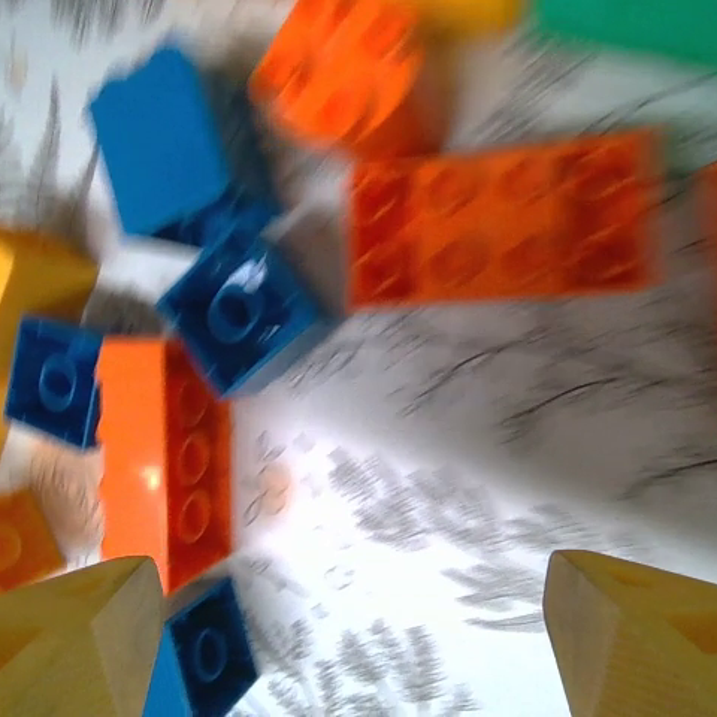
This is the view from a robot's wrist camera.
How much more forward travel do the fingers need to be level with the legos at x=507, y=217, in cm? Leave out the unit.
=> 5.3
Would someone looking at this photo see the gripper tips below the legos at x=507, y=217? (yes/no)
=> yes
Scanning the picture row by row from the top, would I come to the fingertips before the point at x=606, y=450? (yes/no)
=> no
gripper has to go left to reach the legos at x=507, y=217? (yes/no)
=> no
